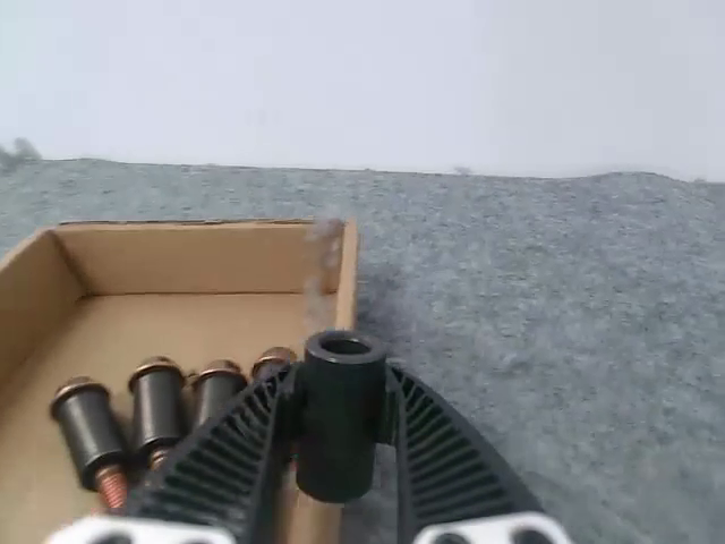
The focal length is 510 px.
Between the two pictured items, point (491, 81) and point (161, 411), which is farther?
point (491, 81)

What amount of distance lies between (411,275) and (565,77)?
0.661 feet

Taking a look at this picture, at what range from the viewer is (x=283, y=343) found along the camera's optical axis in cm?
26.0

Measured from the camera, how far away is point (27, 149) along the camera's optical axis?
473 mm

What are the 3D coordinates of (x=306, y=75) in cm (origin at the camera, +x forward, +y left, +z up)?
(39.7, 5.2, 15.3)

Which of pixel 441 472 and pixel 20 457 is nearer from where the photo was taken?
pixel 441 472

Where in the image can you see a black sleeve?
(338,415)

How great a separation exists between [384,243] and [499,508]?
0.918 feet

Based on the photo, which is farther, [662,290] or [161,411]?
[662,290]

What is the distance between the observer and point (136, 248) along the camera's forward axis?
28.0cm

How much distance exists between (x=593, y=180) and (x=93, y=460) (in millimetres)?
388

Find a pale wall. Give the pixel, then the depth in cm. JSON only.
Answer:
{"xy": [364, 79], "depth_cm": 39.5}

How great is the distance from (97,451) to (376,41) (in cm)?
32.2

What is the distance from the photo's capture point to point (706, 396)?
0.782ft

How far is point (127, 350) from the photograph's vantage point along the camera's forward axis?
261 mm

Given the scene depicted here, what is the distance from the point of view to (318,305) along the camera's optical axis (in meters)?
0.282

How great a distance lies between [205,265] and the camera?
0.284m

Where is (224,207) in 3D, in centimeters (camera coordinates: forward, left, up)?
(39.9, 11.6, 5.1)

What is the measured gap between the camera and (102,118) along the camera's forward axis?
0.442m
